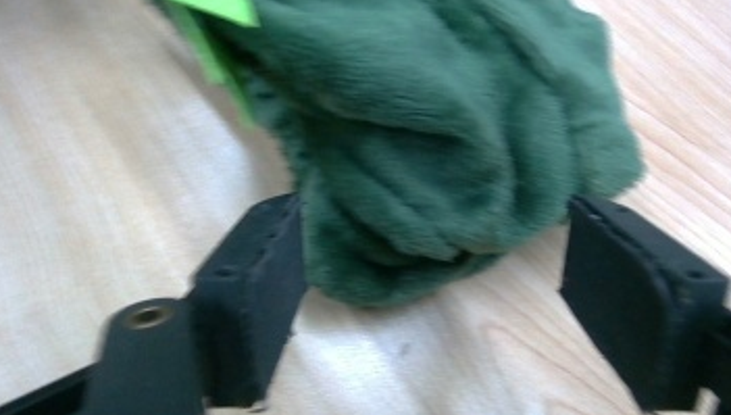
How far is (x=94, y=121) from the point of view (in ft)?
0.518

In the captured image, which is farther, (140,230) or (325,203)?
(140,230)

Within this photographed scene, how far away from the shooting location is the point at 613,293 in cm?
7.8

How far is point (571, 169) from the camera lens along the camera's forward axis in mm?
120

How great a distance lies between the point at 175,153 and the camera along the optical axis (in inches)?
6.13

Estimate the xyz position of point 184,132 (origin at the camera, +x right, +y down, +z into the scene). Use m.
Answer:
(-0.062, -0.026, 0.160)

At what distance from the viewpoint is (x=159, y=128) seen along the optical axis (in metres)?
0.159

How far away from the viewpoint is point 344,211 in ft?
0.393

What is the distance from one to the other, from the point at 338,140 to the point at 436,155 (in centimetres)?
2.7

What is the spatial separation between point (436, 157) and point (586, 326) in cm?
4.9

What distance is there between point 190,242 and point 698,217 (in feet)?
0.607

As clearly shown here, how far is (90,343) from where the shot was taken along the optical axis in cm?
12.7

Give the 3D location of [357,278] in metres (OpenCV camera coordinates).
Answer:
(-0.002, 0.019, 0.122)

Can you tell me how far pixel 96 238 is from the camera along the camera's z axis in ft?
0.459

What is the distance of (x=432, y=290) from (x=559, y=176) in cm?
5.3

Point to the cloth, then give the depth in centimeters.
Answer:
(434, 111), 9.7 centimeters

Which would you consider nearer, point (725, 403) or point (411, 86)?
point (725, 403)

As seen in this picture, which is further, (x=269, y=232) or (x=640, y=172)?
(x=640, y=172)
